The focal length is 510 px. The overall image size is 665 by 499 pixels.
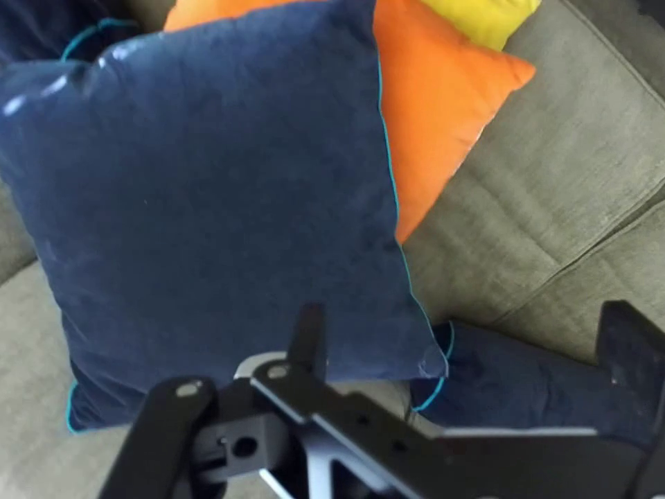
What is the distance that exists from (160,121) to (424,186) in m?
0.299

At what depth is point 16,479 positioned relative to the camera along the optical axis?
581 mm

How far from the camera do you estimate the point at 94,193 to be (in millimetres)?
483

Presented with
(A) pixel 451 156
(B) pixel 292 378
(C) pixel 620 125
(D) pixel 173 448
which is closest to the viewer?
(D) pixel 173 448

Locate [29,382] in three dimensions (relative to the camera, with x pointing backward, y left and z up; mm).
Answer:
(-605, 344, -152)

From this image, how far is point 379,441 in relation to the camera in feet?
0.279

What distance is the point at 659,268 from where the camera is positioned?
28.46 inches

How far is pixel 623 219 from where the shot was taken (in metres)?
0.717

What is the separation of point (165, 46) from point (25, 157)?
16.7 cm

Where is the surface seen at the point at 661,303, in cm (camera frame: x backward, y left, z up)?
(-74.2, -50.2, -8.3)

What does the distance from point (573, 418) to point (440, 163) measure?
421 millimetres

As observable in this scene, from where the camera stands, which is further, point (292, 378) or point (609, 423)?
point (609, 423)

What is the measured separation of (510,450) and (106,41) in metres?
0.754

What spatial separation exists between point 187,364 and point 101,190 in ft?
0.601

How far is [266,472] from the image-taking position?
0.115m

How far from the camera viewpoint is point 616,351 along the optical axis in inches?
5.68

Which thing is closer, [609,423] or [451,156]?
[451,156]

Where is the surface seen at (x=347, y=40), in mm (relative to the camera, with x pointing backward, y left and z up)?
(-451, -14, 185)

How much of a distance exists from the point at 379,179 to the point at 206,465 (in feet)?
1.331

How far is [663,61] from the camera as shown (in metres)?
0.968

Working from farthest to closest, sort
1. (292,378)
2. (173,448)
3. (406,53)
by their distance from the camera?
(406,53), (292,378), (173,448)

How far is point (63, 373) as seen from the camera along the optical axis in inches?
24.41

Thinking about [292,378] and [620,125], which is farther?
[620,125]
